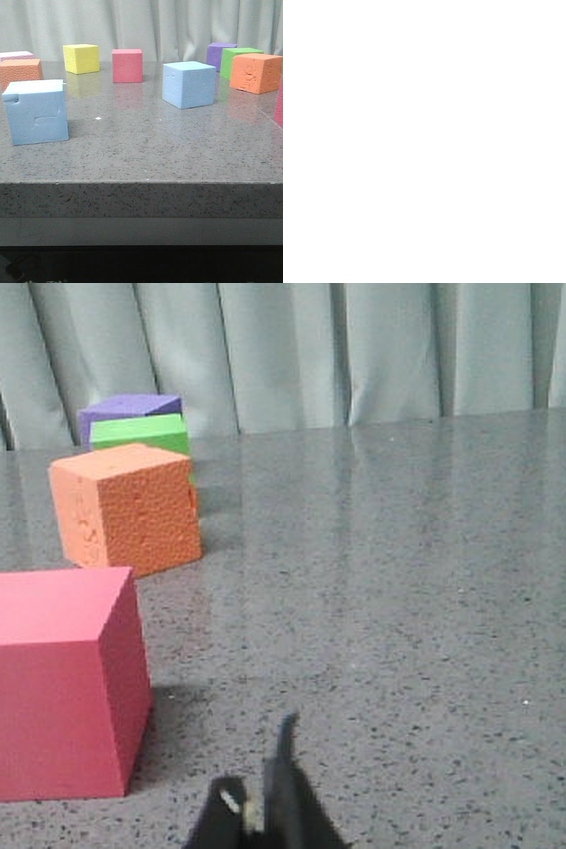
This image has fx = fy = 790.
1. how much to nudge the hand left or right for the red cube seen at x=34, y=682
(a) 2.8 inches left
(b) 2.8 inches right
(a) 2.8 inches left
